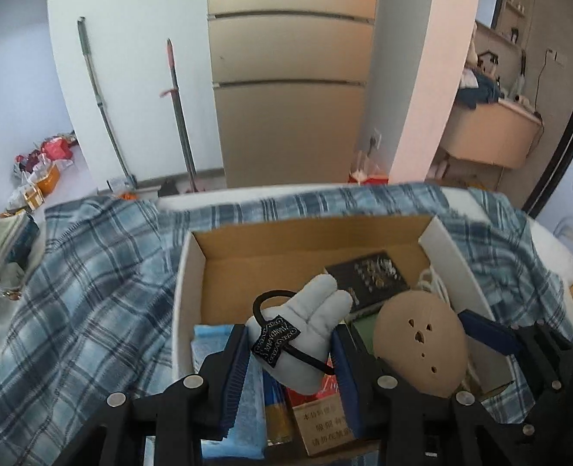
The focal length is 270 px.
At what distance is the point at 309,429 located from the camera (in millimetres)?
129

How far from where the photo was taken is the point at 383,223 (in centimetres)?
24.2

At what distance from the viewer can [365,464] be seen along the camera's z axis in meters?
0.127

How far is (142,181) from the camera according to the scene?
4.951 feet

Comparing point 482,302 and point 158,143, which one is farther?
point 158,143

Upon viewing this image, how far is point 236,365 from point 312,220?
0.161m

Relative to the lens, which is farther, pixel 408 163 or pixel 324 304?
pixel 408 163

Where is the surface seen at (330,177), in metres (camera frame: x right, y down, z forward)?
(0.185, -0.237, 1.104)

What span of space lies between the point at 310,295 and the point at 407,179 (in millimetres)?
1345

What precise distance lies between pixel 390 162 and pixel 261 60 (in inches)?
30.77

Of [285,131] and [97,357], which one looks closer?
[97,357]

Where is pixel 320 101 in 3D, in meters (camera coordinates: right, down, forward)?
(0.115, -0.463, 0.849)

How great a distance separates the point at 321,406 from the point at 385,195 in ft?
0.888

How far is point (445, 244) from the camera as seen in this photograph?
0.747 ft

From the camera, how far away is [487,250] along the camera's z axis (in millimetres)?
249

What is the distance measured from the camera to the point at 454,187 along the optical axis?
1.679 m

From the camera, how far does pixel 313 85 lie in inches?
31.42
